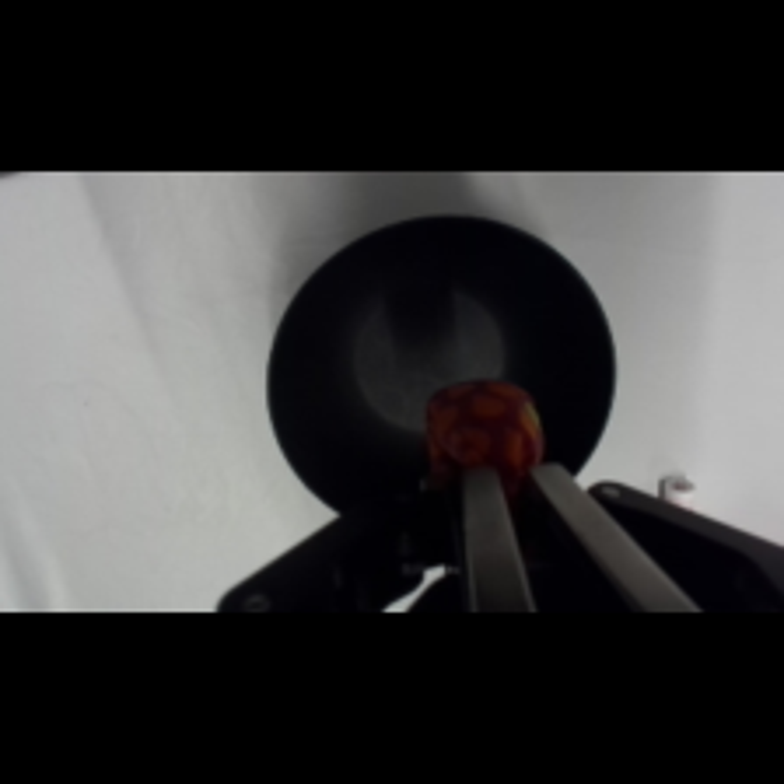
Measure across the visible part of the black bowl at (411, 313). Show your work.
True size ≈ 16.5 cm
Edge pixels: (270, 382), (605, 330)
Size in the image = sqrt((605 - 270)^2 + (382 - 330)^2) = 339 px
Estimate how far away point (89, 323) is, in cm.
25.8
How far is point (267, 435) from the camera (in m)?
0.286
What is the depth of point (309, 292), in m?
0.197
